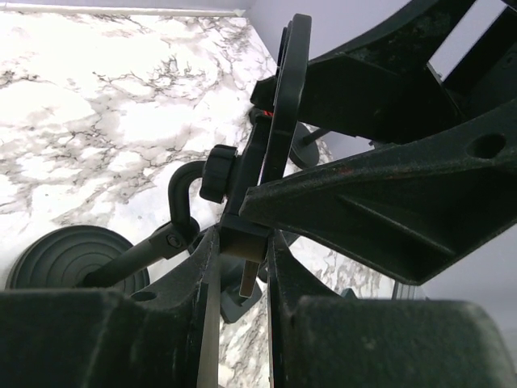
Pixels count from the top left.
To line up with the low black folding stand at (406, 208), the gripper must shift right.
